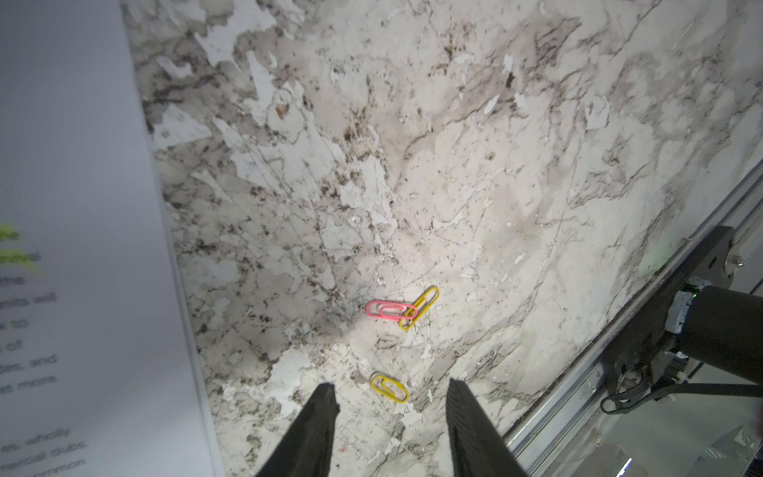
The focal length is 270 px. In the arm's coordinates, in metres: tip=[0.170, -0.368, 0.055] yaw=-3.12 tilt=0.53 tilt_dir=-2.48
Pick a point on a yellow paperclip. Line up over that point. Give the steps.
Yellow paperclip: at (419, 305)
Spot straight below the gripper: (350, 340)
Offset right in the picture ≈ 0.038 m
Offset up in the picture ≈ 0.011 m
Picture right, in the arm's axes = (cos(yaw), sin(yaw)) = (cos(-3.12), sin(-3.12)) = (-1.000, -0.022)
Picture up, in the arm's axes = (-sin(yaw), cos(yaw)) = (0.022, -1.000)
Move = offset right × picture right + offset up × picture up = 0.038 × (-1.000, -0.022) + 0.011 × (0.022, -1.000) = (-0.038, -0.012) m
Target = tip + move = (0.170, -0.368) + (-0.038, -0.012) = (0.132, -0.380) m
Length of the move = √((-0.038)² + (-0.012)²) = 0.040 m
Already lined up (within 0.02 m)? 0.040 ≥ 0.02, so no
